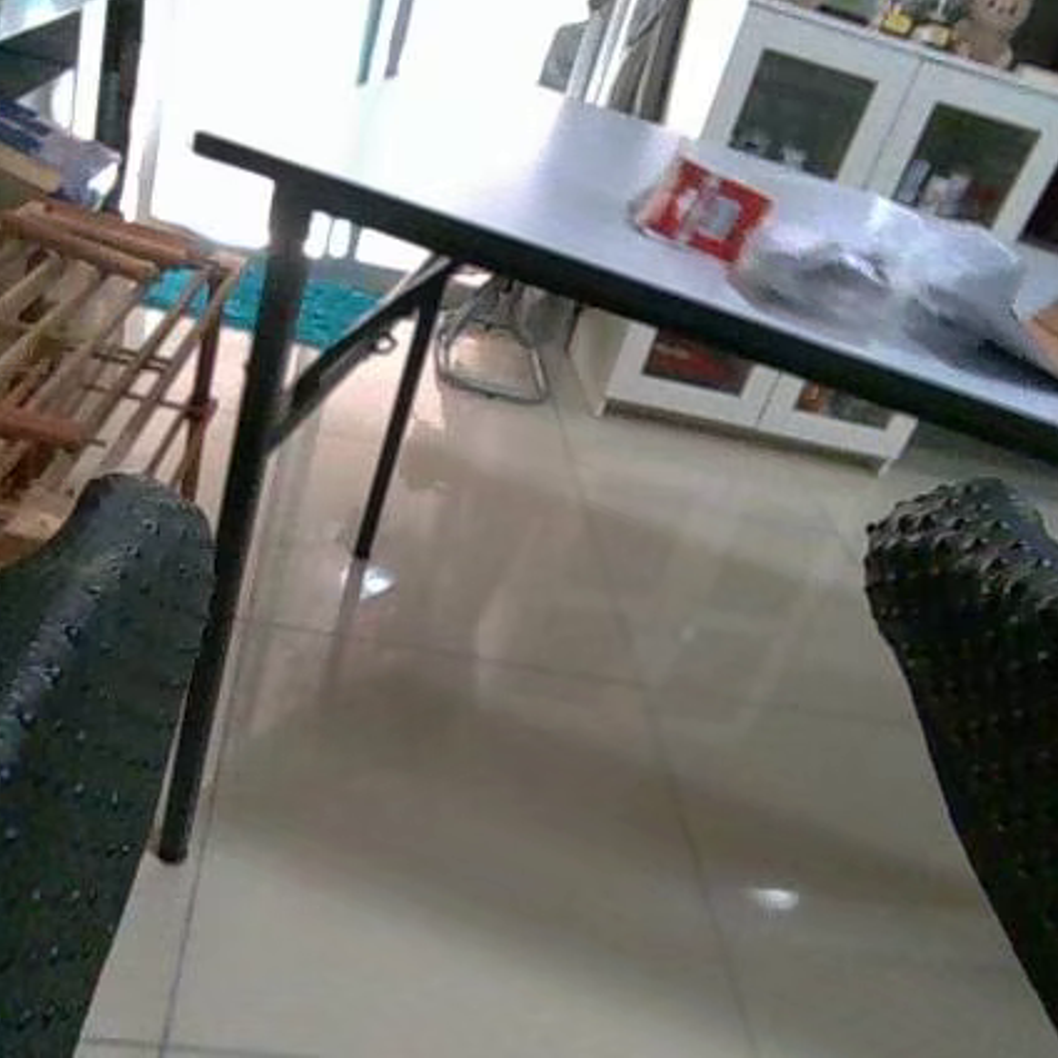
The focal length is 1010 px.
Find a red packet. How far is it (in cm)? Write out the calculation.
Location: (697, 208)
Opposite edges: (685, 245), (719, 176)
Apparent size = √((719 − 685)² + (245 − 176)²) = 77 px
Actual size ≈ 4.8 cm
Distance = focal length × actual size / apparent size = 1010 × 4.8 / 77 = 63.0 cm
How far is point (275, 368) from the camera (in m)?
0.720
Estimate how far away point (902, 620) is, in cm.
9.4
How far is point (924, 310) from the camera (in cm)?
64.1
